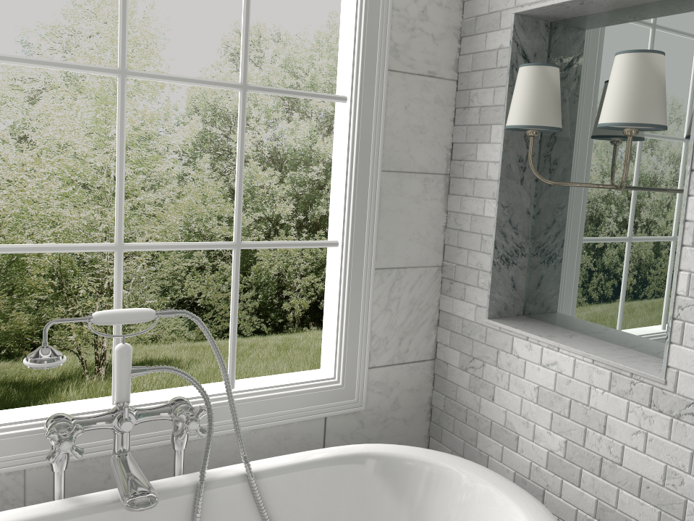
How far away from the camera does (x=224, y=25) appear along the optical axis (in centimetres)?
706

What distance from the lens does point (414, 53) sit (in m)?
2.35

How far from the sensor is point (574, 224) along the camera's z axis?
2240 millimetres

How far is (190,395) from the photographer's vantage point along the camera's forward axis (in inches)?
84.3

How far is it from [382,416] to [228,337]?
17.7 feet

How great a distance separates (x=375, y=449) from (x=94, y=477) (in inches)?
35.0

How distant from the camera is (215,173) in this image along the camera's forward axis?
7289mm

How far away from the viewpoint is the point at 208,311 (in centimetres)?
751

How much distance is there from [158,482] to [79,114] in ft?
18.0

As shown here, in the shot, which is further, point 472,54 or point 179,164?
point 179,164

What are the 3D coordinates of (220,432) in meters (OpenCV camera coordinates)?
(-0.43, 0.58, 2.19)

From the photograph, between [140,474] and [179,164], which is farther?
[179,164]

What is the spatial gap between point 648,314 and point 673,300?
281 mm

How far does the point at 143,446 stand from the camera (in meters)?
2.06

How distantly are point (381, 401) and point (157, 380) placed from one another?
539 cm

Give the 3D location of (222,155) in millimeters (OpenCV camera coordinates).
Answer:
(-1424, -1201, 7293)

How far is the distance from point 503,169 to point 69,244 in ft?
4.79

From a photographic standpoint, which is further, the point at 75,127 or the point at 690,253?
the point at 75,127

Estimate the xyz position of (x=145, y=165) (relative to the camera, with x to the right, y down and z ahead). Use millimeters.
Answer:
(-2169, -1022, 6875)

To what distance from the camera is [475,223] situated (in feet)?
7.89

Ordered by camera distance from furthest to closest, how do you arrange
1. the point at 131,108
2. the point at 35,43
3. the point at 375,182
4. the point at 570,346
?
the point at 131,108 > the point at 35,43 > the point at 375,182 > the point at 570,346

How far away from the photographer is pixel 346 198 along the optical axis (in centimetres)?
231

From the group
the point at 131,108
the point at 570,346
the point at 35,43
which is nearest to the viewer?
the point at 570,346
